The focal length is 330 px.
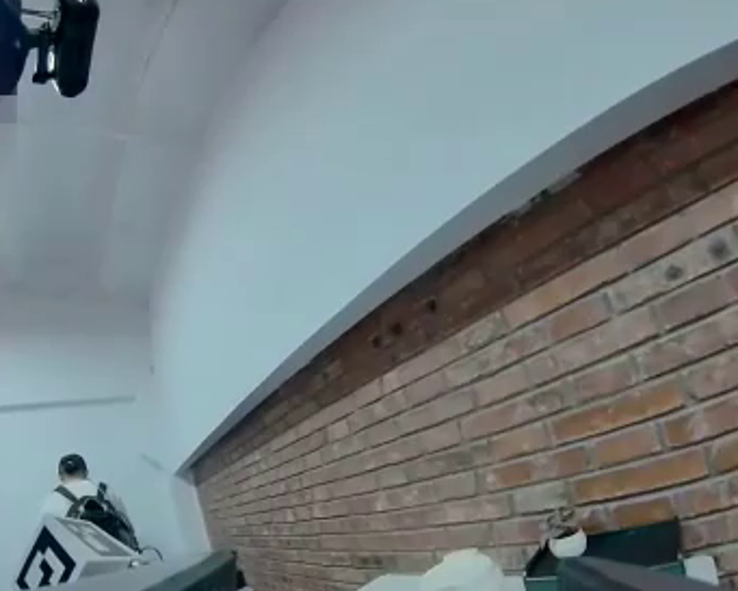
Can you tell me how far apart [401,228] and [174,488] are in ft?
8.461

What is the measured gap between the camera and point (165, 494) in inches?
76.28

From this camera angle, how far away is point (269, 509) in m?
1.180

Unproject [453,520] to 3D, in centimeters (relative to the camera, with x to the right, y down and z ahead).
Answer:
(18.4, 48.1, 58.0)

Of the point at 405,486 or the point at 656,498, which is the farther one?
the point at 405,486

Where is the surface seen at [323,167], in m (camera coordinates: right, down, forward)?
(-0.118, -0.337, 0.876)

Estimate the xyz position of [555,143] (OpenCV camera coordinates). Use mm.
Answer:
(268, -240, 453)

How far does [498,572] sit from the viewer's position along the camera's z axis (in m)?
0.214

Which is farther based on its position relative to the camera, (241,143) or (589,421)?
(241,143)

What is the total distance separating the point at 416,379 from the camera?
2.398 ft

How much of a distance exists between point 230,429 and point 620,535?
166.6 centimetres

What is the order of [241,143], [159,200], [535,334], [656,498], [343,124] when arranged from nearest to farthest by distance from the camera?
[656,498], [535,334], [343,124], [241,143], [159,200]

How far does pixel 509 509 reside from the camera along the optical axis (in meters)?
0.502

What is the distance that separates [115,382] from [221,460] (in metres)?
1.344

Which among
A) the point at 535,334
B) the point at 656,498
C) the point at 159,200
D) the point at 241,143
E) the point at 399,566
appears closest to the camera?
the point at 656,498

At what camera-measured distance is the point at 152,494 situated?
1885mm

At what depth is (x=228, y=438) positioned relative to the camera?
5.082 feet

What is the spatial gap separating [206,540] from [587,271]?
2823mm

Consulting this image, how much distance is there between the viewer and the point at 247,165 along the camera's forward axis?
4.186 feet

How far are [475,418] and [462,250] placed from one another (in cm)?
35.7

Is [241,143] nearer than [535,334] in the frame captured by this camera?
No

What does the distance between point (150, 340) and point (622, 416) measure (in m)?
3.185

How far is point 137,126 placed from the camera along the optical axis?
1.639 metres
